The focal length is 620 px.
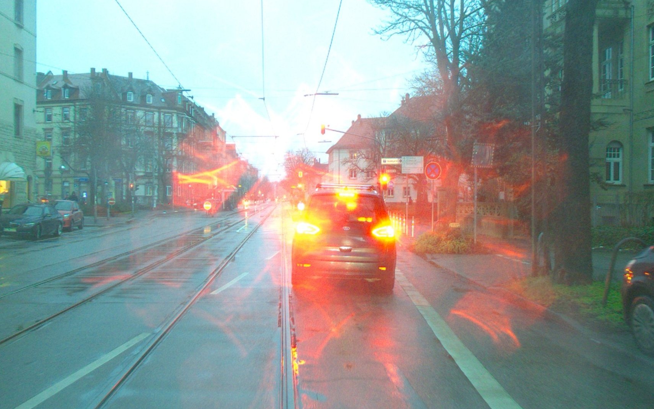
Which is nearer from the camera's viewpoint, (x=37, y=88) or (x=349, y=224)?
(x=349, y=224)

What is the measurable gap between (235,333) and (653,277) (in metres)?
4.71

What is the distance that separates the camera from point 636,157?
1043 inches

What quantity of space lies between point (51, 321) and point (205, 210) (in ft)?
146

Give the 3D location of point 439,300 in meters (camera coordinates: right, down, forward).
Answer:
(1.85, 1.50, 10.16)

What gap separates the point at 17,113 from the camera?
132ft

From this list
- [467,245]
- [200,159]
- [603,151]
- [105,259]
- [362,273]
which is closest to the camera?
[362,273]

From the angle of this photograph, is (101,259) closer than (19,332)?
No

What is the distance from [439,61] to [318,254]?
1022 centimetres

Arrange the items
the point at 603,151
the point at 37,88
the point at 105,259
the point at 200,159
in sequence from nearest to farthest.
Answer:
1. the point at 105,259
2. the point at 603,151
3. the point at 37,88
4. the point at 200,159

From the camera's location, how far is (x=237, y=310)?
8.78 meters

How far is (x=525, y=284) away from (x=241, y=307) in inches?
196

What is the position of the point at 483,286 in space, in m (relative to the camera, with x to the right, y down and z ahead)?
(3.10, 1.55, 12.34)

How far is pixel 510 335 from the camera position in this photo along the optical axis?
7529 mm

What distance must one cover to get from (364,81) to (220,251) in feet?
66.3

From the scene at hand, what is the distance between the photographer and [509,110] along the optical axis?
23.4 metres

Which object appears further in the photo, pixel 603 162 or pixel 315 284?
pixel 603 162

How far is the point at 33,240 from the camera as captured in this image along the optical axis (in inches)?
1017

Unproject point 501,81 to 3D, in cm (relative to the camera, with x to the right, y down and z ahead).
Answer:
(697, -468, 2488)

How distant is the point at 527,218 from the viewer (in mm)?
21881

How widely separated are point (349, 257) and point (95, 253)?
433 inches

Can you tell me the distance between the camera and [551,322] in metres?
8.71

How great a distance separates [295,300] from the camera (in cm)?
997
